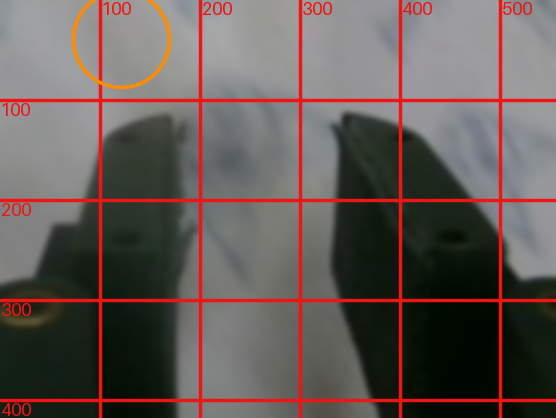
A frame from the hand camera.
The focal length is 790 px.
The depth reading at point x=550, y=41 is 19.6 cm.
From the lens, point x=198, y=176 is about 12.7 cm away.
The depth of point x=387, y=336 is 8.4 cm.
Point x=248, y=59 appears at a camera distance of 14.0 cm.
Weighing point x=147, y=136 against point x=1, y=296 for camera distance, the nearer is point x=1, y=296.
